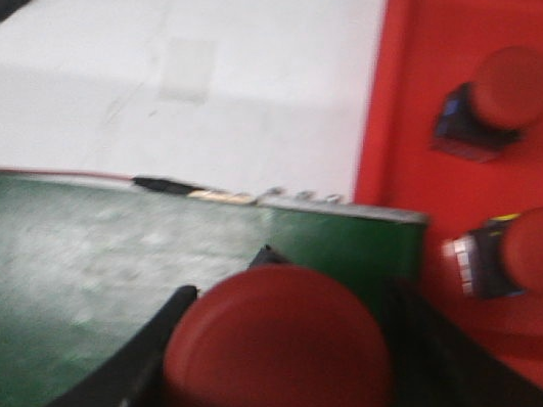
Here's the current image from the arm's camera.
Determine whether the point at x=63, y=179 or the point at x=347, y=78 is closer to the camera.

The point at x=63, y=179

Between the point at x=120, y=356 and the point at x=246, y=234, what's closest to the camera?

The point at x=120, y=356

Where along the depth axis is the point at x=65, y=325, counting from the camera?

Around 22.4 cm

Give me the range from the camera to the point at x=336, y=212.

Around 22.5 cm

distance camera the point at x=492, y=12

Around 31.1 cm

